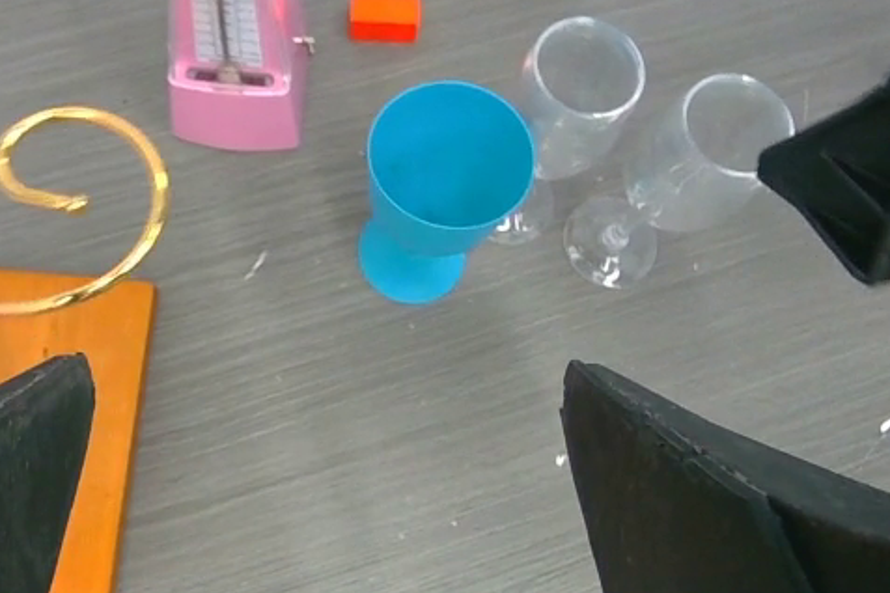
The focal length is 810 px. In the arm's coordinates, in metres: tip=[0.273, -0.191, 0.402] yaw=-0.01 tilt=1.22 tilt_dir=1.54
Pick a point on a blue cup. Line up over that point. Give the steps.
Blue cup: pixel (452, 155)
Spot straight below the gripper: (301, 515)
Gap right in the picture ≈ 0.084 m
Gap up in the picture ≈ 0.191 m
Picture right, in the arm's axes = (cos(yaw), sin(yaw)) = (cos(-0.01), sin(-0.01)) = (1.000, -0.010)
Picture up, in the arm's axes = (-sin(yaw), cos(yaw)) = (0.010, 1.000)
Move = gap right × picture right + gap up × picture up = 0.084 × (1.000, -0.010) + 0.191 × (0.010, 1.000) = (0.086, 0.190) m
Goal = tip + move = (0.273, -0.191) + (0.086, 0.190) = (0.359, -0.001) m
Distance to move = √(0.086² + 0.190²) = 0.209 m
Lined up before moving (within 0.02 m)? 0.209 ≥ 0.02, so no
